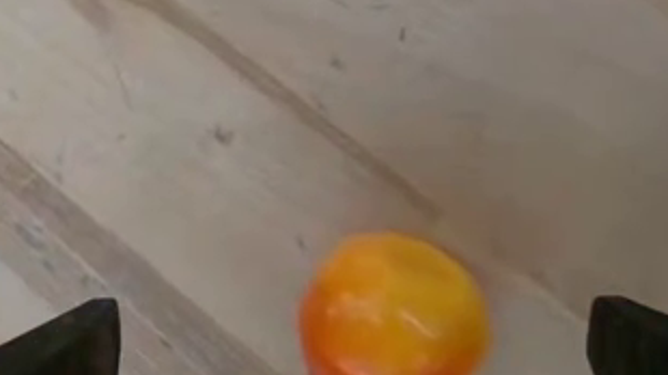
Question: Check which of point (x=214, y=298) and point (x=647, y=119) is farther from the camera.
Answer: point (x=214, y=298)

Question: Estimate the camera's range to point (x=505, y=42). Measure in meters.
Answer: 0.120 m

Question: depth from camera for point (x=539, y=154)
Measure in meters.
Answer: 0.121 m

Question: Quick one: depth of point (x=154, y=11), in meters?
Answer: 0.134 m

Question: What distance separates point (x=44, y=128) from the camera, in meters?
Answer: 0.144 m

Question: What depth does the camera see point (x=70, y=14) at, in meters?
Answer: 0.138 m

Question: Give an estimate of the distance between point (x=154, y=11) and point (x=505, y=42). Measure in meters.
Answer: 0.065 m

